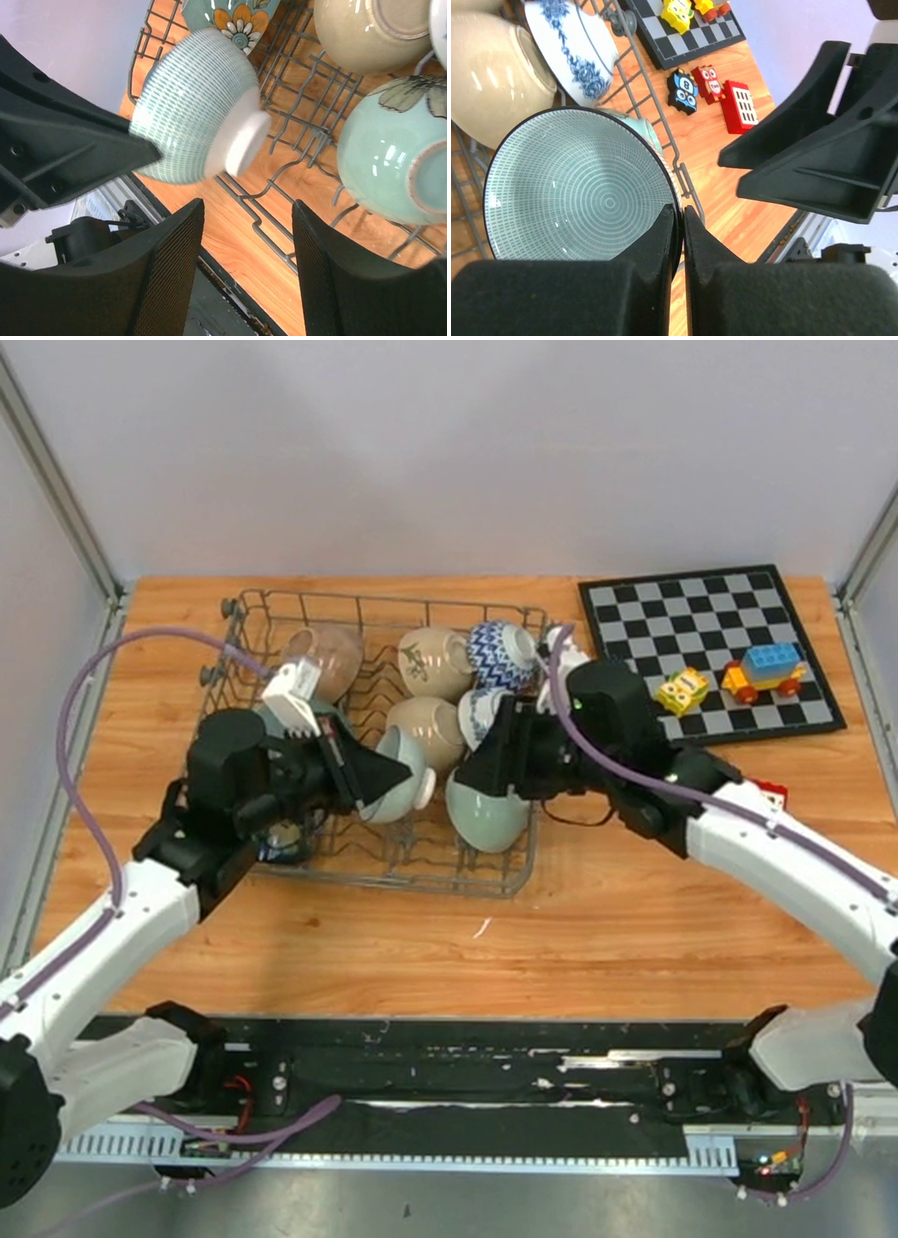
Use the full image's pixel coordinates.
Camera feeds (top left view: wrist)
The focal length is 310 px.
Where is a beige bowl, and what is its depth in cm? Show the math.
Pixel: (371, 26)
Edge pixels: (317, 34), (428, 34)
Size in the image = 428 − 317 = 111 px
Physical size ≈ 8.8 cm
Distance from the camera = focal length × physical size ÷ size in the image = 310 × 8.8 ÷ 111 = 24.6 cm
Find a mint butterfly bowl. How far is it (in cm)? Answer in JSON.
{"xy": [417, 160], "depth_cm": 18.9}
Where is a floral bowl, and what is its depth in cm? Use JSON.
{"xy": [235, 14], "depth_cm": 30.0}
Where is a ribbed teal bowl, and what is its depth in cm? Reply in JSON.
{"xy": [195, 101], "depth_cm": 16.7}
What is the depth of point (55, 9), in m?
0.540
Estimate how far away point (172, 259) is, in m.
0.093
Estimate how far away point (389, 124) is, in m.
0.208
